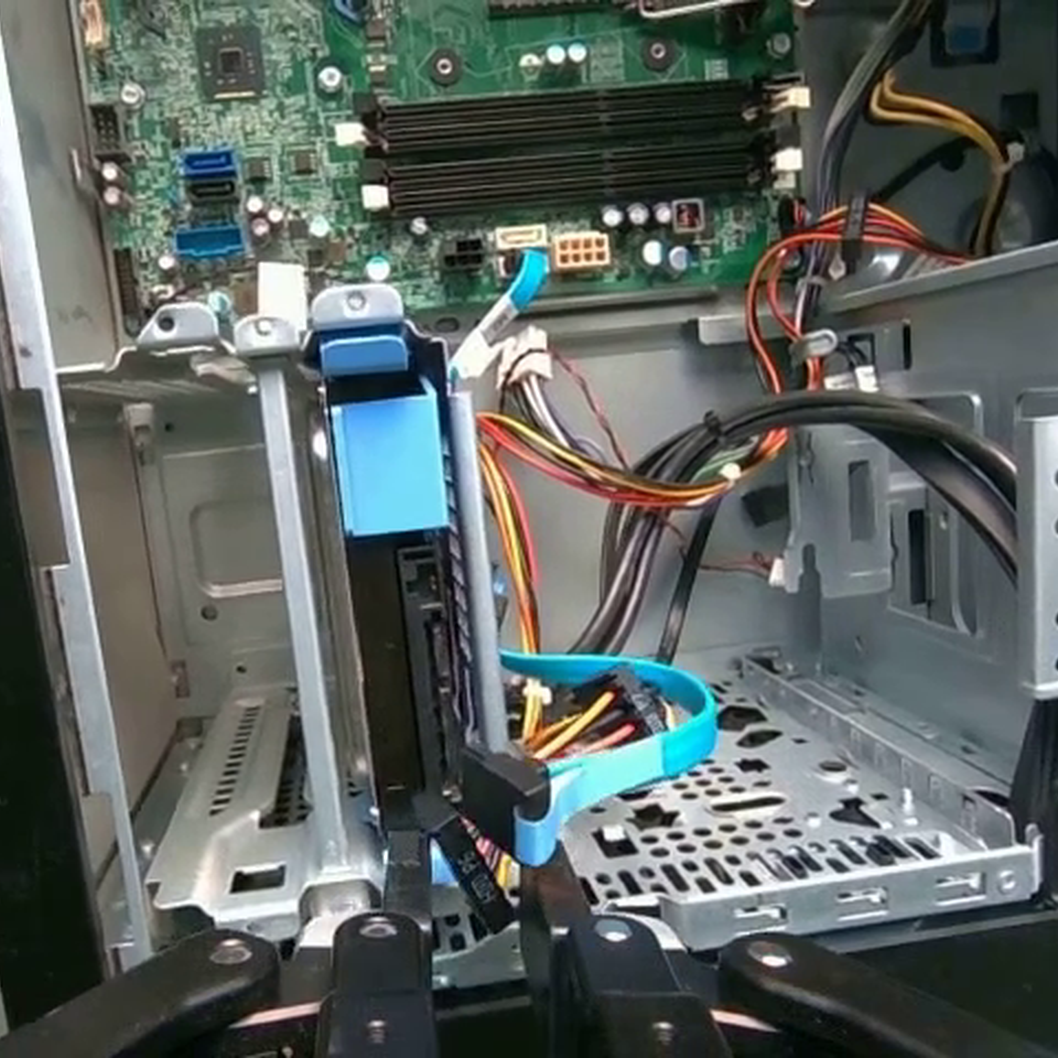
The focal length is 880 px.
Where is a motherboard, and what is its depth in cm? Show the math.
Position in the image: (402, 142)
Endpoints: (95, 165), (781, 165)
Span in the image = 781 - 95 = 686 px
Physical span ≈ 23.2 cm
Distance = focal length * physical span / span in the image = 880 * 23.2 / 686 = 29.8 cm
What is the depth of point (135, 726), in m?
0.266
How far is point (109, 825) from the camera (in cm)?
16.8
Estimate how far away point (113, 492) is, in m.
0.286
